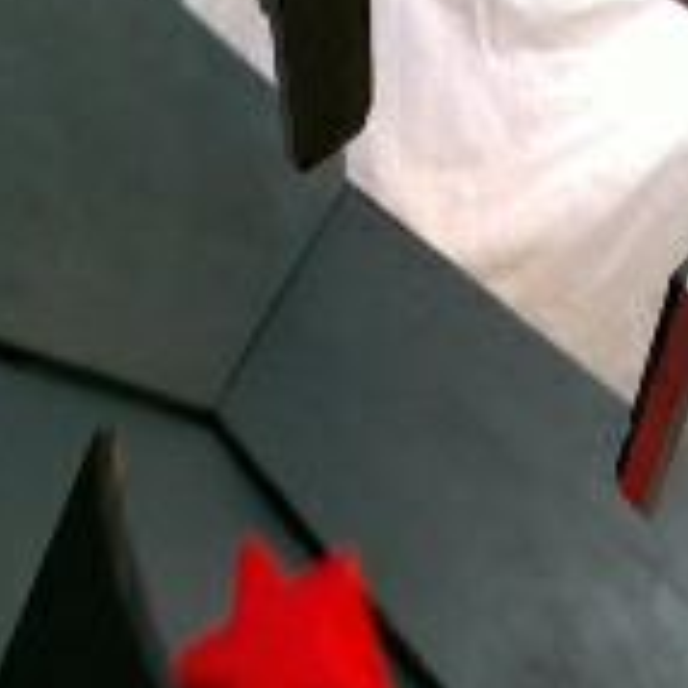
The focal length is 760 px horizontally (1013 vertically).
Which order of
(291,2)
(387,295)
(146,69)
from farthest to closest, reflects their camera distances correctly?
(387,295), (146,69), (291,2)

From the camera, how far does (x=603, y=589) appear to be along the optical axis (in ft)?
1.227

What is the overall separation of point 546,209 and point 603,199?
0.155ft

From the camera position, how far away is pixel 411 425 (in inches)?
17.91

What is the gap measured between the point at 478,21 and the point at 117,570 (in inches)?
24.08

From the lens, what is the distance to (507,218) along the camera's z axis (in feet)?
2.062

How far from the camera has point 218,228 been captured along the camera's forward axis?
0.504 meters

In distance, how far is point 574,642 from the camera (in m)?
0.357

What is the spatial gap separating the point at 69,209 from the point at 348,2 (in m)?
0.313

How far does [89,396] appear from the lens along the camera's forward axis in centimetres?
40.5

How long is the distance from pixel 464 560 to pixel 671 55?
14.56 inches

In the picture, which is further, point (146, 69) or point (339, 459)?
point (146, 69)

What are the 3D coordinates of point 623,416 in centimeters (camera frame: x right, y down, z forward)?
(17.2, 3.3, 45.0)

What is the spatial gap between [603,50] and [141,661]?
22.66 inches

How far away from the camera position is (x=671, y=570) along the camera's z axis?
0.379 meters

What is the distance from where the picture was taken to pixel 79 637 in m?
0.158

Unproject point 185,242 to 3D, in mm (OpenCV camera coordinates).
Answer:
(-96, -45, 477)

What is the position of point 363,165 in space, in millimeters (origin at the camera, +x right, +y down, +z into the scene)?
(20, -126, 731)

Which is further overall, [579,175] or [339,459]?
[579,175]

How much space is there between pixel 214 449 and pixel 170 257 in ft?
0.296

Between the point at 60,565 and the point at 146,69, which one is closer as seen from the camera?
the point at 60,565

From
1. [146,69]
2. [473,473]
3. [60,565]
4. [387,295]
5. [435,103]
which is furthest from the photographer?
[435,103]

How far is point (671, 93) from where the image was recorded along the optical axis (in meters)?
0.572
